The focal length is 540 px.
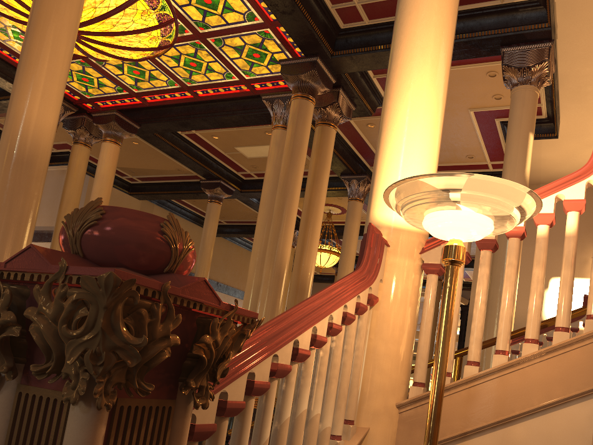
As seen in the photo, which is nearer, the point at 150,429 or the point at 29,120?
the point at 150,429

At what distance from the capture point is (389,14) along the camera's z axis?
25.5 ft

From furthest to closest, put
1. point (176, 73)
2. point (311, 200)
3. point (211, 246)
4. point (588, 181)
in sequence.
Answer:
point (211, 246) → point (176, 73) → point (311, 200) → point (588, 181)

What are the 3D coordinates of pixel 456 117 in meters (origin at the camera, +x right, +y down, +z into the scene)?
(2.84, -1.86, 9.96)

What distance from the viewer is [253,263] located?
29.5ft

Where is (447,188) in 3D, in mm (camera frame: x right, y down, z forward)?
(497, -113, 1798)

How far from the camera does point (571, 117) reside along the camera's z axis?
946 cm

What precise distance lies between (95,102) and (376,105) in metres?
5.72

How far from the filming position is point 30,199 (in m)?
4.49

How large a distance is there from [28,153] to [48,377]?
3.84m

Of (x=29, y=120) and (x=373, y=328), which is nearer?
(x=373, y=328)

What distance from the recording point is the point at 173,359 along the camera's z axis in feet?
3.97

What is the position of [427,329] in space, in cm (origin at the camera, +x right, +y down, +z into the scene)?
(67, 53, 266)

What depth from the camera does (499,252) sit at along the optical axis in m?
6.67

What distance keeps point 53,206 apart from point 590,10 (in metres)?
14.0

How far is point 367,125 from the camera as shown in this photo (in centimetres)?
1081

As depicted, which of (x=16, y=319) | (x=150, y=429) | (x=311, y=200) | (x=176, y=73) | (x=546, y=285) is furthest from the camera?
(x=546, y=285)

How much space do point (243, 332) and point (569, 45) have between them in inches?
317

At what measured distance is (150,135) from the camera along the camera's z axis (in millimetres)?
12323

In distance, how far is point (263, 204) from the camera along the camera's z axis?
9.26 m

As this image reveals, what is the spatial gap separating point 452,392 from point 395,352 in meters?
0.34

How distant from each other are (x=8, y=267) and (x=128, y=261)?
22 cm

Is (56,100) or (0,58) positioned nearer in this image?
(56,100)
